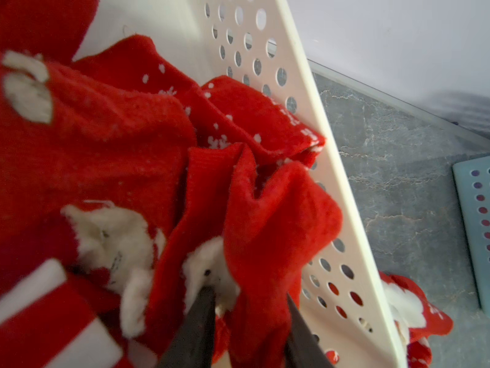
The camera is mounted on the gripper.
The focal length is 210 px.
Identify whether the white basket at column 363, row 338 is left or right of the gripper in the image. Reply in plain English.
The white basket at column 363, row 338 lies to the gripper's right.
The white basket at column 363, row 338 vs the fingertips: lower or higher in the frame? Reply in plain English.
The white basket at column 363, row 338 is lower in the frame.
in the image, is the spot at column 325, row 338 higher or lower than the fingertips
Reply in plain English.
The spot at column 325, row 338 is lower in the image.
